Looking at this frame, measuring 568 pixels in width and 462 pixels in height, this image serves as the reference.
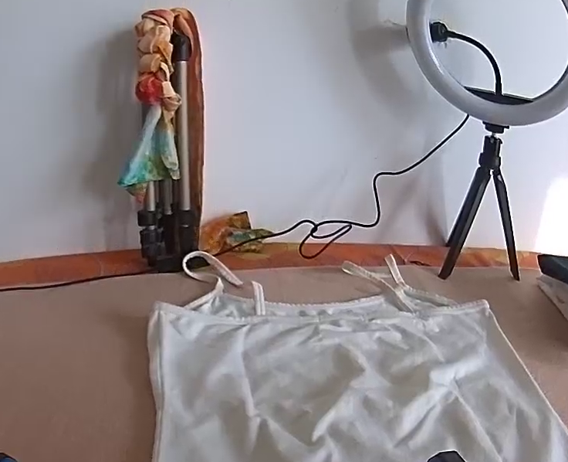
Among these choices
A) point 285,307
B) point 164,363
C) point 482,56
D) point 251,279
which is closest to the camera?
point 164,363

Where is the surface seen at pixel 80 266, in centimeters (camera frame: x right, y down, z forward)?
(-28.0, 4.4, 61.1)

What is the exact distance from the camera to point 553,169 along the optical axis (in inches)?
28.31

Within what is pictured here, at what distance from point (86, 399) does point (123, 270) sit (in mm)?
264

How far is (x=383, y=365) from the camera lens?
415 mm

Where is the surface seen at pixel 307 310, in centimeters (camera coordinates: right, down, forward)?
(2.6, 8.4, 50.4)

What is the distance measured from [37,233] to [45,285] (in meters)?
0.128

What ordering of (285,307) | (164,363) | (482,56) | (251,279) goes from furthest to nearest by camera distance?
1. (482,56)
2. (251,279)
3. (285,307)
4. (164,363)

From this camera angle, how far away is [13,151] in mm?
583

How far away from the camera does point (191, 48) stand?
0.552 meters

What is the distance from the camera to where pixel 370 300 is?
0.534 meters

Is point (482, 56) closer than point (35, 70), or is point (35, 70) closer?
point (35, 70)

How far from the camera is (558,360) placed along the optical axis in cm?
44.6

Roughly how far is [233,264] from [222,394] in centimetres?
27.0

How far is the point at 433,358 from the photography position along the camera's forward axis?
0.426 meters

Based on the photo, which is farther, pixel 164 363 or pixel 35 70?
pixel 35 70

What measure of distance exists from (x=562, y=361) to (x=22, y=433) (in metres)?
0.537

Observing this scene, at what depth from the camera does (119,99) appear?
0.588m

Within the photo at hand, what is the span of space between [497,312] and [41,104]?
64.7 cm

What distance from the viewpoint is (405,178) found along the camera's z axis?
690mm

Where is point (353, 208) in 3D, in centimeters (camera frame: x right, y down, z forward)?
(10.3, -3.5, 69.7)

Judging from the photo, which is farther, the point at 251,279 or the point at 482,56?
the point at 482,56

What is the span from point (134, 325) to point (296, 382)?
0.189 metres
